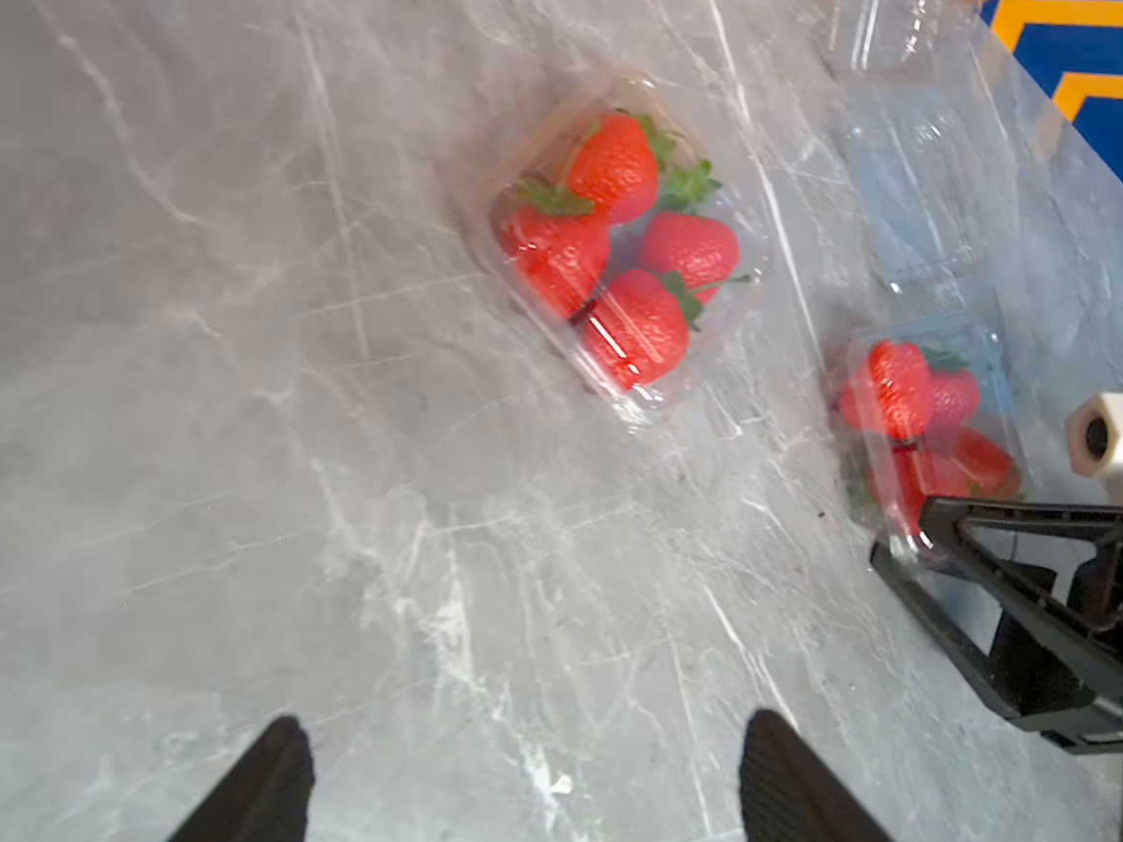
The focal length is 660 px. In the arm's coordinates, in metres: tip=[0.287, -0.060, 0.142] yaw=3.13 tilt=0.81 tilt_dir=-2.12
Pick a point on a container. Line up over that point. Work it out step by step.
Container: at (620, 234)
Spot straight below the gripper: (341, 626)
Error right in the image: about 0.082 m
Error up in the image: about 0.124 m
Image right, in the arm's axes = (cos(yaw), sin(yaw)) = (cos(3.13), sin(3.13)) = (-1.000, 0.012)
Image up, in the arm's axes = (-sin(yaw), cos(yaw)) = (-0.012, -1.000)
Move = error right * image right + error up * image up = 0.082 * (-1.000, 0.012) + 0.124 * (-0.012, -1.000) = (-0.083, -0.123) m
New position = tip + move = (0.287, -0.060) + (-0.083, -0.123) = (0.204, -0.183) m
Distance to move = sqrt((-0.083)^2 + (-0.123)^2) = 0.148 m
Lined up before the move (within 0.02 m)? 0.148 >= 0.02, so no
